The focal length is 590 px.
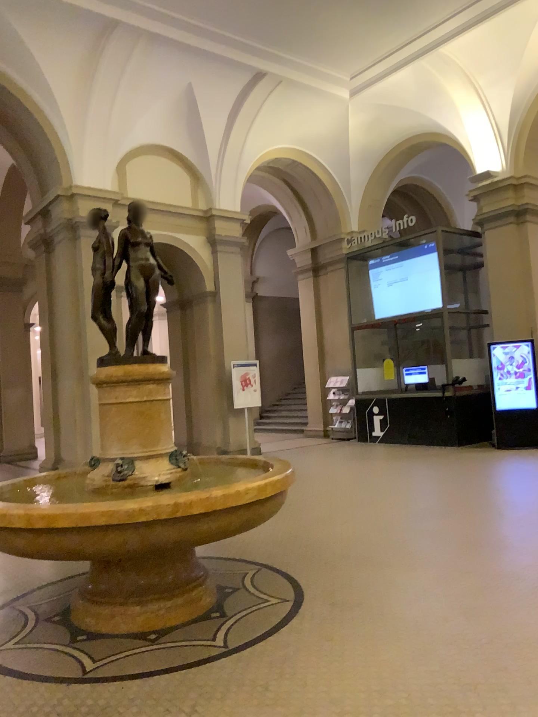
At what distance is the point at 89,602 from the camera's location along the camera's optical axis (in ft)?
11.2

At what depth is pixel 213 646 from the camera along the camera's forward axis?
300 cm

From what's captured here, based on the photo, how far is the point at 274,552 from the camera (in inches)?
177

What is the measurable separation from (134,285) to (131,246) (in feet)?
0.82

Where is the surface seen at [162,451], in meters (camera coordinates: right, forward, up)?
(-0.66, 3.72, -0.63)

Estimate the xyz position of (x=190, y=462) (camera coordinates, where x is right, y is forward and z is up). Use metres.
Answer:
(-0.53, 4.05, -0.76)

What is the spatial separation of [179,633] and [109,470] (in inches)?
38.8

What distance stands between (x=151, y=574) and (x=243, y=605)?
58 centimetres

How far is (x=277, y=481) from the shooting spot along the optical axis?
3.41 m

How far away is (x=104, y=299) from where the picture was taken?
3754 mm

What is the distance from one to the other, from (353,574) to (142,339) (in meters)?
2.07

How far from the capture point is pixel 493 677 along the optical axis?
2.53m

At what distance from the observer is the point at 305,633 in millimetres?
3092

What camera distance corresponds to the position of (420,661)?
8.87 feet

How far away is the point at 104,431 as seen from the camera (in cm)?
359

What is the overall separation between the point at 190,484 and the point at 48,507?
0.78 meters

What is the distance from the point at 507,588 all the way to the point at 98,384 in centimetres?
273

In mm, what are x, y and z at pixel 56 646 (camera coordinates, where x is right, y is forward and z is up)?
(-1116, 3135, -1563)
